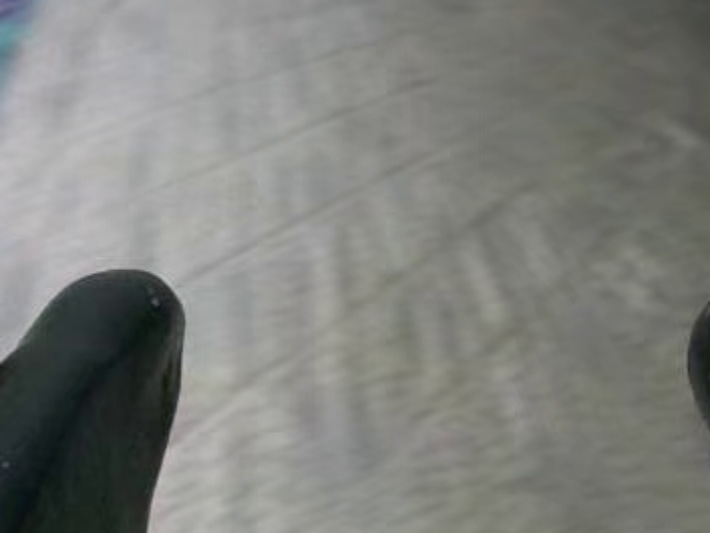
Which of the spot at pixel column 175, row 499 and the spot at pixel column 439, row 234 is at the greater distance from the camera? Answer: spot at pixel column 439, row 234
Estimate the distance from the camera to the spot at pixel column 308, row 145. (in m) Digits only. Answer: 0.757
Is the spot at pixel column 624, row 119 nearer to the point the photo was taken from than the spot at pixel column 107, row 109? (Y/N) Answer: N.
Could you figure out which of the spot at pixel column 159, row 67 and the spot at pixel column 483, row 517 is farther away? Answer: spot at pixel column 159, row 67
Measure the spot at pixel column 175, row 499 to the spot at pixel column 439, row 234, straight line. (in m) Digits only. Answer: 0.339
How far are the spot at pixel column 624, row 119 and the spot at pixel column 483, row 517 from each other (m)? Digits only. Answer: 0.659
